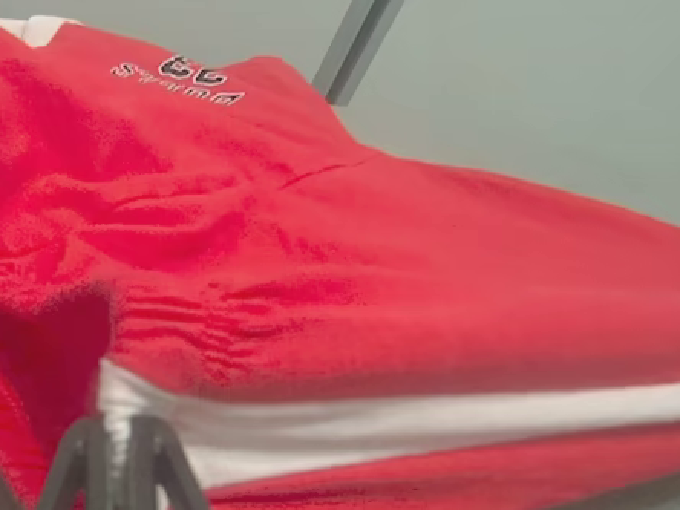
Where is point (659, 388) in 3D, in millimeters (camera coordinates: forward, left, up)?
(200, -74, -33)

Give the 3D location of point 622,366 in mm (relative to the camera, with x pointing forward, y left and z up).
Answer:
(192, -63, -27)

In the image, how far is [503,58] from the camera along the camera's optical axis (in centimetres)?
95.9

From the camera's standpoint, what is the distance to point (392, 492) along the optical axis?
0.149 metres

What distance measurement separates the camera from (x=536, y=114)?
105.8 cm

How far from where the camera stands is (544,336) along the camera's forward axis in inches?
6.97

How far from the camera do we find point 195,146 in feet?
0.734

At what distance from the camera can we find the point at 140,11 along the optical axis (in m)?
0.667

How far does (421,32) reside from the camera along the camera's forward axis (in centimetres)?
87.0

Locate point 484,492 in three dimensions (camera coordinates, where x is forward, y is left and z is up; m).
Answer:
(0.165, -0.030, -0.050)

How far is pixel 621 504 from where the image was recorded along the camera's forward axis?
0.242 m

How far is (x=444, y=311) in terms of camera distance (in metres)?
0.166
